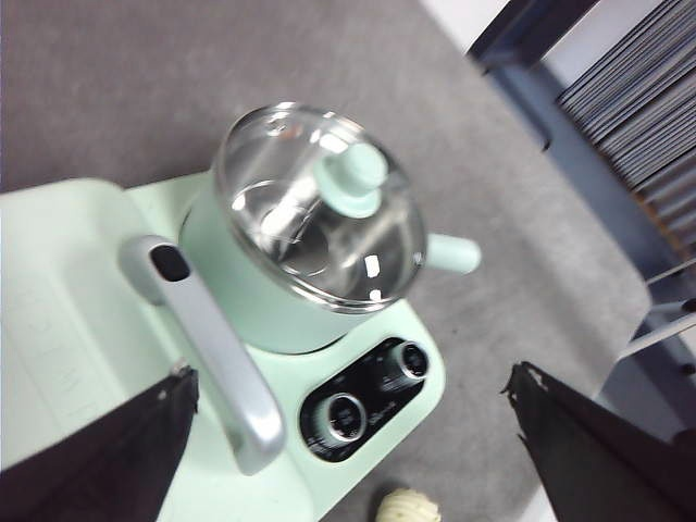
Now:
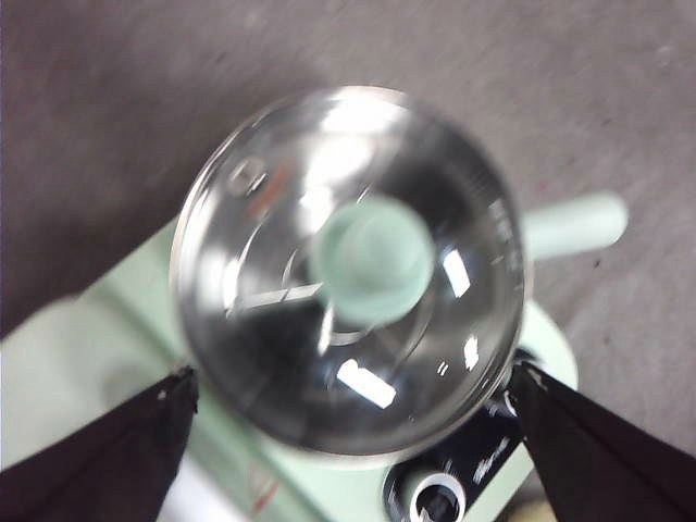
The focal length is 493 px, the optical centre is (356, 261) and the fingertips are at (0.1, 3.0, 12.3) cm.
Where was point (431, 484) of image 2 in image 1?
[345, 397]
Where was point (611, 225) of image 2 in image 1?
[470, 258]
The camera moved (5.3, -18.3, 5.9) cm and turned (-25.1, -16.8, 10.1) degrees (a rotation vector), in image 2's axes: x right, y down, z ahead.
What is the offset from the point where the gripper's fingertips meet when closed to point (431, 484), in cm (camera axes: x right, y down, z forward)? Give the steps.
Same point in image 1: (345, 397)
Lens distortion: small
Corrected for the turn = (345, 397) rotated by (25.1, 16.8, -10.1) degrees = (499, 164)
Shift in y = 164 − 484 = -320 px
Pixels from centre = 164 − 261 = -97 px
Depth = (focal length × move down − pixels from centre × move ahead) / shift = (493 × (-18.3) − (-97) × 5.9) / (-320) = (-9021.9 − (-572.3)) / (-320) = -8449.6 / (-320) = 26.4 cm
Right of the camera = (x − centre x) × depth / focal length = (431 − 356) × 26.4 / 493 = 4.0 cm
Down from the camera = (y − centre y) × depth / focal length = (484 − 261) × 26.4 / 493 = 11.9 cm
Offset = (right, down, depth) − fingertips = (4.0, 11.9, 26.4) − (0.1, 3.0, 12.3) = (3.9, 8.9, 14.1) cm
Is that point where the fingertips would close? no
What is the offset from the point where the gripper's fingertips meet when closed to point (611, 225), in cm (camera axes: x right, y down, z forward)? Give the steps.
Same point in image 1: (470, 258)
Lens distortion: small
Corrected for the turn = (470, 258) rotated by (25.1, 16.8, -10.1) degrees = (642, -33)
Shift in y = -33 − 225 = -258 px
Pixels from centre = -33 − 261 = -294 px
Depth = (focal length × move down − pixels from centre × move ahead) / shift = (493 × (-18.3) − (-294) × 5.9) / (-258) = (-9021.9 − (-1734.6)) / (-258) = -7287.3 / (-258) = 28.2 cm
Right of the camera = (x − centre x) × depth / focal length = (611 − 356) × 28.2 / 493 = 14.6 cm
Down from the camera = (y − centre y) × depth / focal length = (225 − 261) × 28.2 / 493 = -2.1 cm
Offset = (right, down, depth) − fingertips = (14.6, -2.1, 28.2) − (0.1, 3.0, 12.3) = (14.5, -5.1, 15.9) cm
Is that point where the fingertips would close? no
